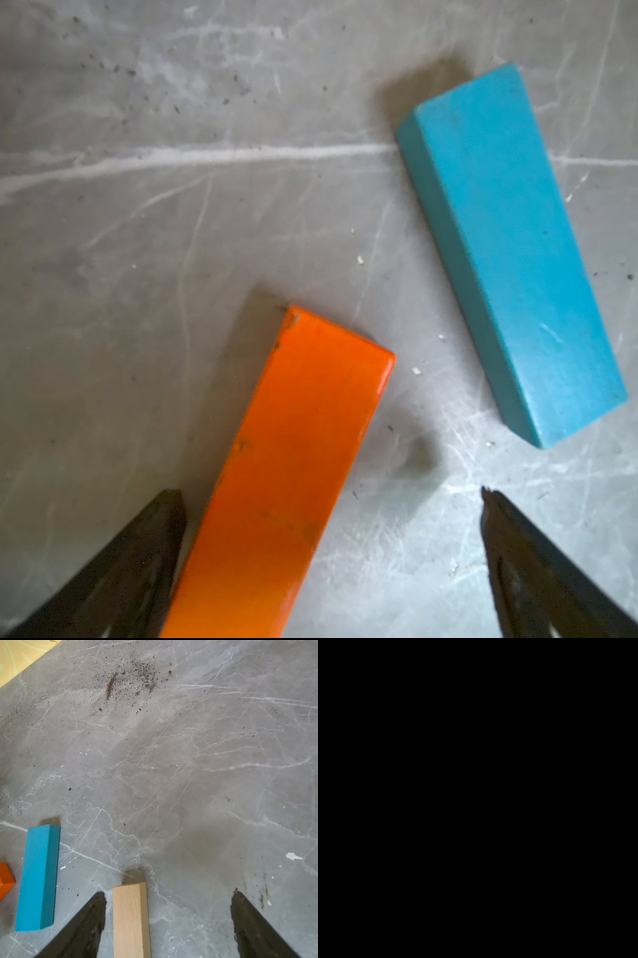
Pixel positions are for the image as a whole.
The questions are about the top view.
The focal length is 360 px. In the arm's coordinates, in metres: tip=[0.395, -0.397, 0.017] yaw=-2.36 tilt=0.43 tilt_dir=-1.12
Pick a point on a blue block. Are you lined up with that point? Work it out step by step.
Blue block: at (509, 254)
Where the gripper would land: (326, 510)
Gap right in the picture: about 0.046 m
Gap up in the picture: about 0.064 m
Picture right, in the arm's axes = (cos(yaw), sin(yaw)) = (cos(-2.36), sin(-2.36)) = (-0.710, -0.704)
Picture up, in the arm's axes = (-sin(yaw), cos(yaw)) = (0.704, -0.710)
Move = gap right * picture right + gap up * picture up = 0.046 * (-0.710, -0.704) + 0.064 * (0.704, -0.710) = (0.012, -0.078) m
Goal = tip + move = (0.395, -0.397) + (0.012, -0.078) = (0.407, -0.475) m
Distance to move = sqrt(0.012^2 + (-0.078)^2) = 0.079 m
Lined up (within 0.02 m)? 0.079 >= 0.02, so no
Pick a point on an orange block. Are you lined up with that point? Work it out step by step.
Orange block: at (287, 470)
Where the gripper would land: (326, 510)
Gap right in the picture: about -0.011 m
Gap up in the picture: about 0.015 m
Picture right, in the arm's axes = (cos(yaw), sin(yaw)) = (cos(-2.36), sin(-2.36)) = (-0.710, -0.704)
Picture up, in the arm's axes = (-sin(yaw), cos(yaw)) = (0.704, -0.710)
Move = gap right * picture right + gap up * picture up = -0.011 * (-0.710, -0.704) + 0.015 * (0.704, -0.710) = (0.018, -0.003) m
Goal = tip + move = (0.395, -0.397) + (0.018, -0.003) = (0.413, -0.400) m
Distance to move = sqrt(0.018^2 + (-0.003)^2) = 0.018 m
Lined up (within 0.02 m)? 0.018 < 0.02, so yes
